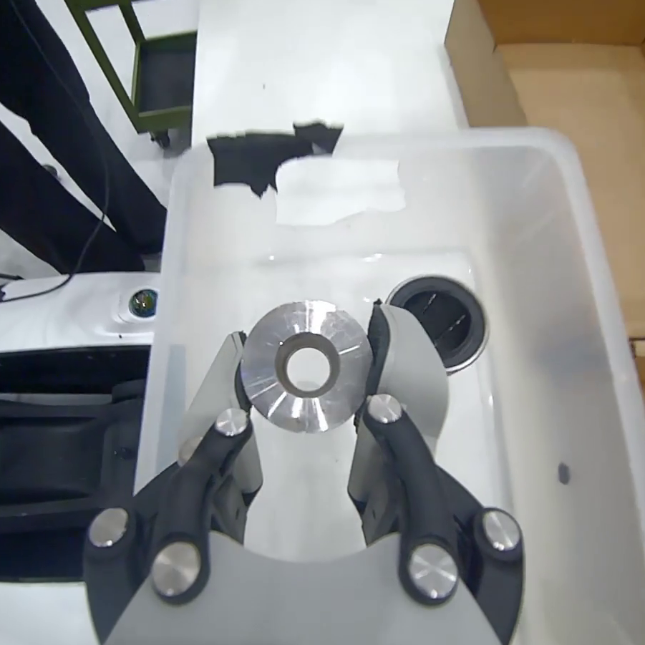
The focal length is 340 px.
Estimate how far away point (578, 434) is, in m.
0.146
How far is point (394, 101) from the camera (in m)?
0.298
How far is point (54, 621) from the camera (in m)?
0.390
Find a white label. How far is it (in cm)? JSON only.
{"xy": [338, 195], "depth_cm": 19.7}
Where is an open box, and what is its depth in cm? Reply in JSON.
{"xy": [625, 134], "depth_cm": 26.8}
